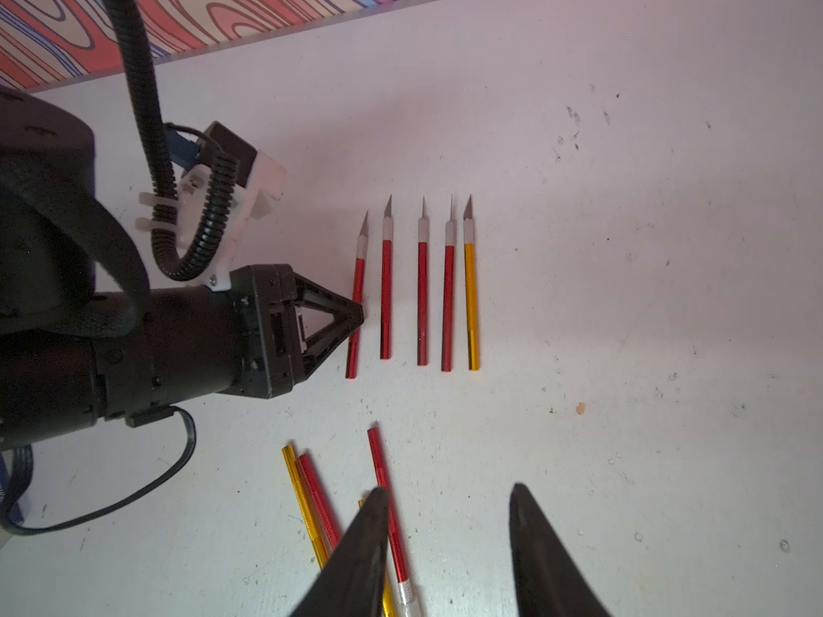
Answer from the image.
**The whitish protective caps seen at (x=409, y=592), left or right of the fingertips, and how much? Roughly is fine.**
Left: 3 centimeters.

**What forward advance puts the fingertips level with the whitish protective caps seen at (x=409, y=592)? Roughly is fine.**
7 centimeters.

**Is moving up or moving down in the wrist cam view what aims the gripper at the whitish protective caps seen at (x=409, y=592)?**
Down.

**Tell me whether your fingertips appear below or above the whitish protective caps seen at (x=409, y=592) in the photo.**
Above.

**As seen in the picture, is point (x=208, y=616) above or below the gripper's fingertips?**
Below.

